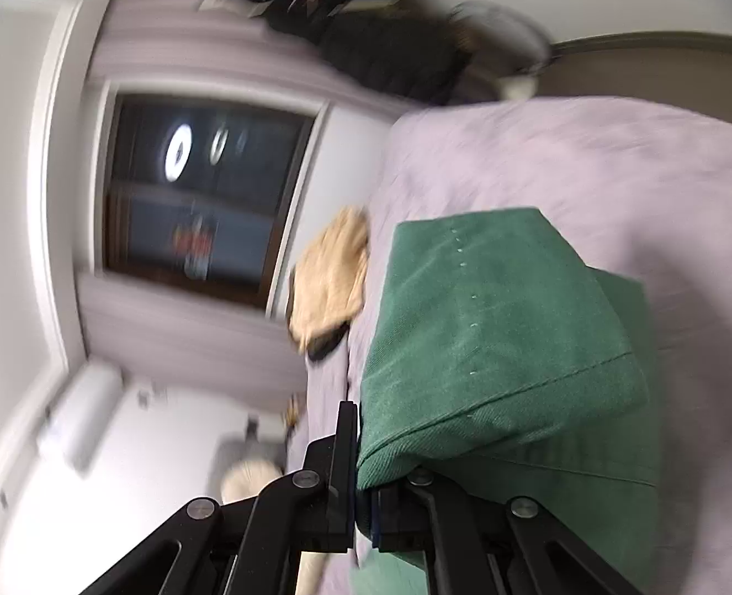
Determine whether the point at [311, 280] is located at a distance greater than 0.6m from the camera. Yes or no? yes
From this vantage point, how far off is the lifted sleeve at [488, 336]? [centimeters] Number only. 9
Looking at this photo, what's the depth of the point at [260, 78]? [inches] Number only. 53
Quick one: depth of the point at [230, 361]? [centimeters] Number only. 222
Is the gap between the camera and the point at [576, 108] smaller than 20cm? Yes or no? no
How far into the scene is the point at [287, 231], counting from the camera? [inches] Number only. 77
